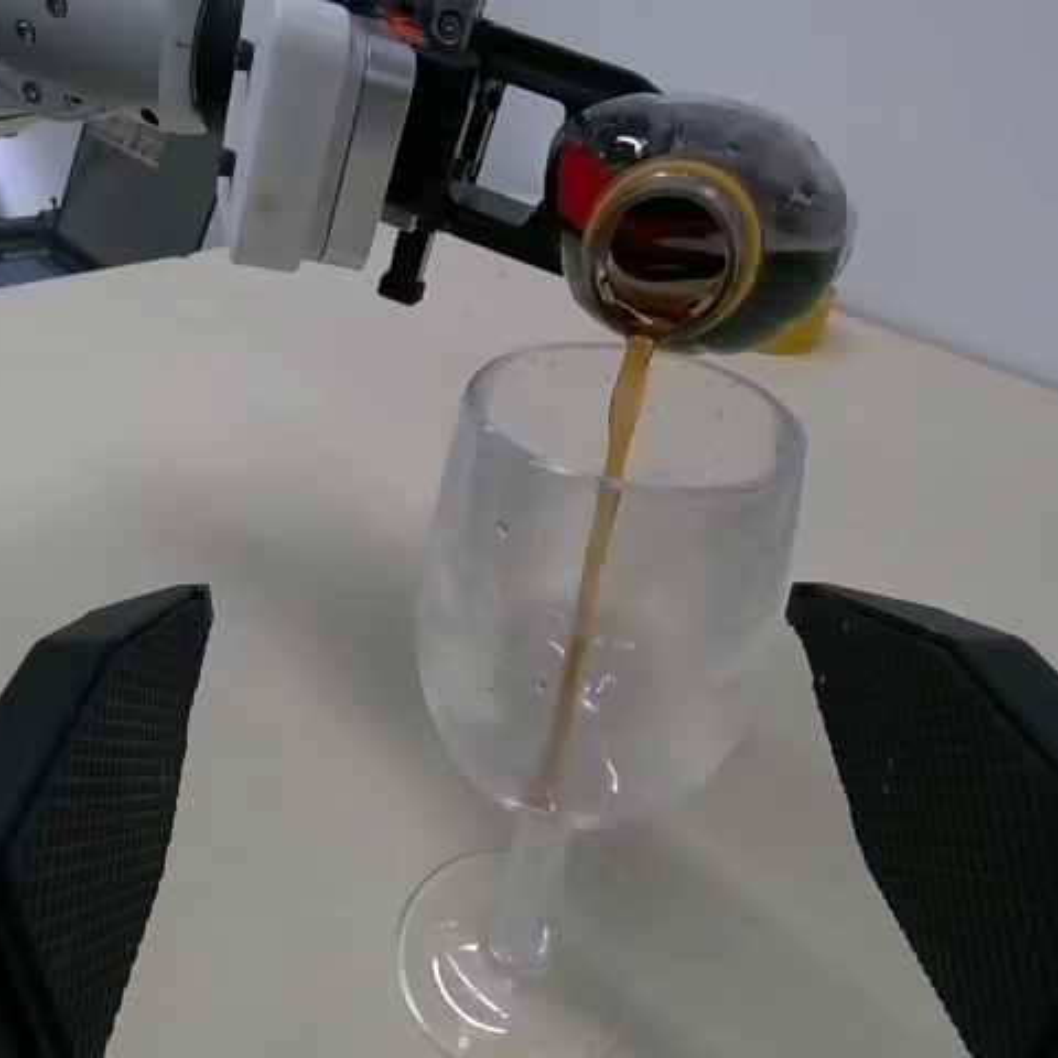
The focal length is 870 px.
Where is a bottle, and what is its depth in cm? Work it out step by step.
Position in the image: (704, 221)
Endpoints: (699, 98), (699, 349)
Apparent size = 349 - 98 = 251 px
True size: about 4.3 cm
Depth = focal length * true size / apparent size = 870 * 4.3 / 251 = 14.9 cm
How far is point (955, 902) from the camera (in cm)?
7.2
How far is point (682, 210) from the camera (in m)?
0.14
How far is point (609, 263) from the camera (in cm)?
15.2
